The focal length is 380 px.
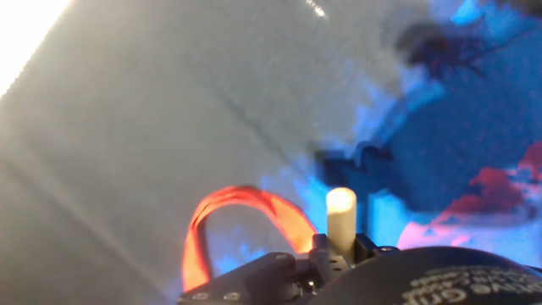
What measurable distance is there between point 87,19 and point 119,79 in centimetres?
5.5

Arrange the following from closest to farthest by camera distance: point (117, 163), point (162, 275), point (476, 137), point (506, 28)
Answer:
point (506, 28) → point (476, 137) → point (117, 163) → point (162, 275)

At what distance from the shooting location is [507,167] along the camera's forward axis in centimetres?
30.7

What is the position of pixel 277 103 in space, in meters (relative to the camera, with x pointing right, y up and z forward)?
(0.001, 0.042, 0.323)

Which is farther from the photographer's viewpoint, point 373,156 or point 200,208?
point 200,208

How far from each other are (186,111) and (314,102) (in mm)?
113

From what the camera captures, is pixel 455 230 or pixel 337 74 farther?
pixel 455 230

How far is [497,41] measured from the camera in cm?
28.0

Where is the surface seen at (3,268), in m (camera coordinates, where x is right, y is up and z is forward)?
(-0.313, -0.131, 0.439)

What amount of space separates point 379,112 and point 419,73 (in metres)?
0.041

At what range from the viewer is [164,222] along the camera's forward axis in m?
0.381

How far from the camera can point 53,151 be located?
37.6 cm

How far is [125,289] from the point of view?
0.418m

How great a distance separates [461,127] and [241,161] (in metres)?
0.184

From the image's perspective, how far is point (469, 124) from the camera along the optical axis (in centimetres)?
30.1

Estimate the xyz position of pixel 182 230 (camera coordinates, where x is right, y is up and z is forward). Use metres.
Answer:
(-0.093, -0.076, 0.380)

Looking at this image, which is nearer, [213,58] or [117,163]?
[213,58]

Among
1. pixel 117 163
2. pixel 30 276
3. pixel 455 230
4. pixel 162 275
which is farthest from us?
pixel 30 276

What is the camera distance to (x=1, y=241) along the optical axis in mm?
426

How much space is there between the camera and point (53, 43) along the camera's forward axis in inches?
13.36

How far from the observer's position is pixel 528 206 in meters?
0.314

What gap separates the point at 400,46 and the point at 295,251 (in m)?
0.204

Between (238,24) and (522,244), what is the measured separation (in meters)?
0.301
